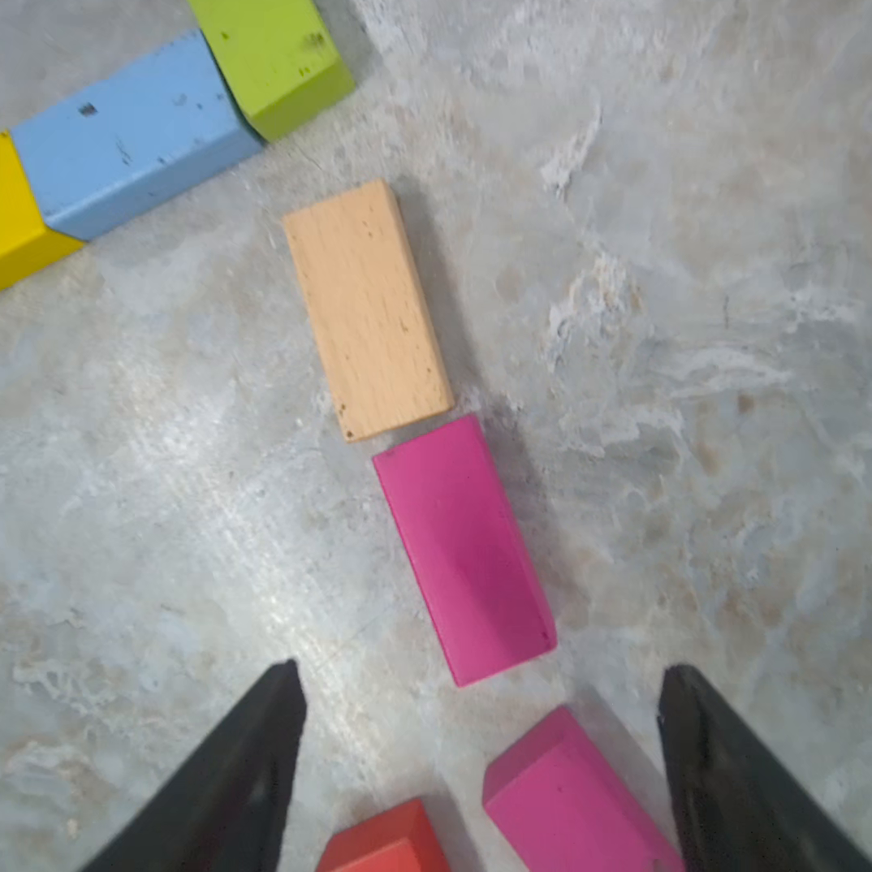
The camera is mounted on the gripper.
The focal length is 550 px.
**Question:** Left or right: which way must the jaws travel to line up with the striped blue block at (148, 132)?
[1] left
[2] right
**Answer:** 1

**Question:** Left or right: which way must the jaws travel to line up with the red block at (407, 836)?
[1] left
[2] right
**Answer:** 1

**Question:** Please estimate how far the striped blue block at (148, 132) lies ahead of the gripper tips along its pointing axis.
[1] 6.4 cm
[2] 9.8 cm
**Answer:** 2

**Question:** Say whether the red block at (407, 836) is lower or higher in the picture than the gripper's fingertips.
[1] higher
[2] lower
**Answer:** 2

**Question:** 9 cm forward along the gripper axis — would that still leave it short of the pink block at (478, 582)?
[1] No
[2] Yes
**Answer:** 1

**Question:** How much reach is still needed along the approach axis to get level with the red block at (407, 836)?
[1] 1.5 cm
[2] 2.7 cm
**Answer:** 1

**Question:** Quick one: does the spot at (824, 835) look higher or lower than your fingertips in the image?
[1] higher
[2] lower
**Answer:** 2

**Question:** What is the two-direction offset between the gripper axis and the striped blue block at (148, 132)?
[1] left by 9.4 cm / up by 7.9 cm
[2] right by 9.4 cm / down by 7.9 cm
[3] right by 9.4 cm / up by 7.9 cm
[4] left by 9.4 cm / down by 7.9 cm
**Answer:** 1

